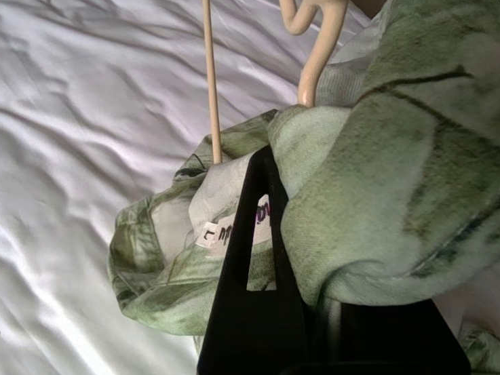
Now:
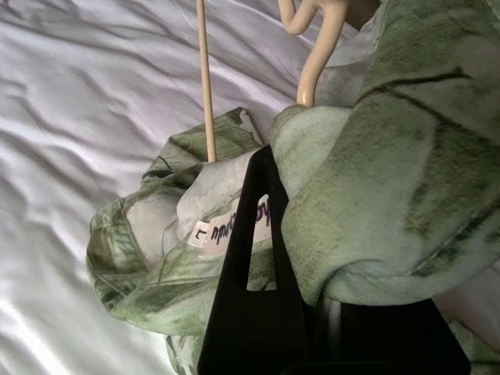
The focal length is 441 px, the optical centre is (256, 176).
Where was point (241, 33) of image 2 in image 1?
[276, 35]
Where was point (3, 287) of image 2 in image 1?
[44, 278]
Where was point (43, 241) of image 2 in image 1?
[82, 235]
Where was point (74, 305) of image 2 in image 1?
[111, 299]
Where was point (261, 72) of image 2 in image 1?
[294, 75]
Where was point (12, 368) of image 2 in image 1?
[52, 358]
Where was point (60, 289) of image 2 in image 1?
[98, 283]
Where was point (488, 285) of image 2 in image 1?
out of view
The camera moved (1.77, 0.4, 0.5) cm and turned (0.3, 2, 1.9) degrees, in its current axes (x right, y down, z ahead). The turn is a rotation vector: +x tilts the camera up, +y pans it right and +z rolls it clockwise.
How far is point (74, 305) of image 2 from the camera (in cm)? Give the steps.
Match in image 1: (111, 299)
Lens distortion: small
With the camera's turn undone = (111, 299) rotated by (-0.3, -2, -1.9) degrees = (98, 308)
Parallax in x = 98 - 74 = 24 px
Pixels from centre = 98 - 256 = -158 px
Depth = (focal length · move right - pixels from centre · move ahead) / parallax = (441 · 1.77 - (-158) · 0.5) / 24 = (780.57 - (-79)) / 24 = 859.57 / 24 = 35.8 cm
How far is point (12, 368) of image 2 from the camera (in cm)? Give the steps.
Match in image 1: (52, 358)
Lens distortion: small
With the camera's turn undone = (52, 358) rotated by (-0.3, -2, -1.9) degrees = (39, 371)
Parallax in x = 39 - 12 = 27 px
Pixels from centre = 39 - 256 = -217 px
Depth = (focal length · move right - pixels from centre · move ahead) / parallax = (441 · 1.77 - (-217) · 0.5) / 27 = (780.57 - (-108.5)) / 27 = 889.07 / 27 = 32.9 cm
